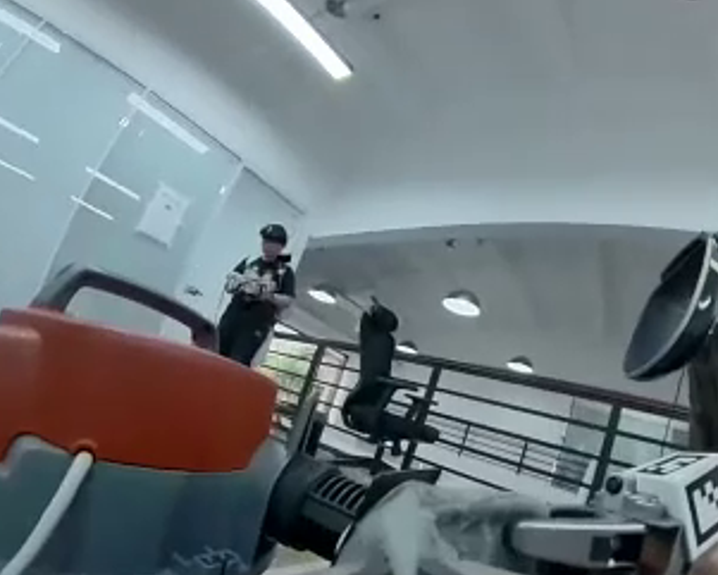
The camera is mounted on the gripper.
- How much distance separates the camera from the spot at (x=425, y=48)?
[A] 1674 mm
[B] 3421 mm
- [B] 3421 mm
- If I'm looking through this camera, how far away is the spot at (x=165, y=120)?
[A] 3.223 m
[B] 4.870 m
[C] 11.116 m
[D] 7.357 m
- [A] 3.223 m
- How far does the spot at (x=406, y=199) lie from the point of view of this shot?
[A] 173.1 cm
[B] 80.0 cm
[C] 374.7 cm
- [C] 374.7 cm
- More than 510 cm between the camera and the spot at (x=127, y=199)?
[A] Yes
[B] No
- [B] No
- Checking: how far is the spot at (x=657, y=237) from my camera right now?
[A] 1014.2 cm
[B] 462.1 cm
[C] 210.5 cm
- [C] 210.5 cm
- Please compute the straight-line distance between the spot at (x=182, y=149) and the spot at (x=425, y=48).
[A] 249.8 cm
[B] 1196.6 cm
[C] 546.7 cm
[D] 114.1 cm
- [A] 249.8 cm
